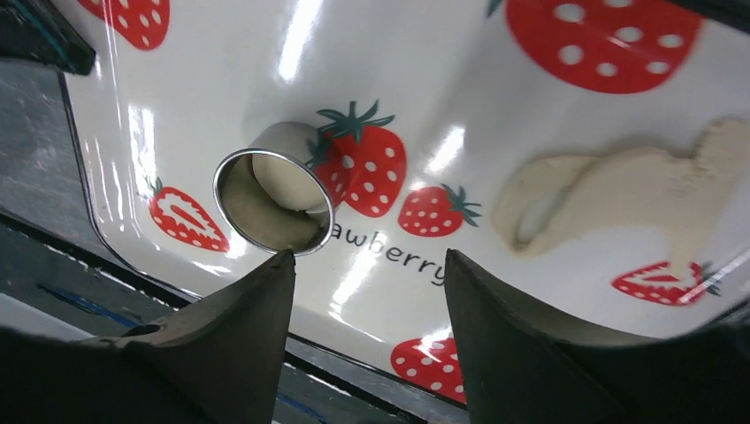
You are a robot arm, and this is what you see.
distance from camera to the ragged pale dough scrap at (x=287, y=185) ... 21 centimeters
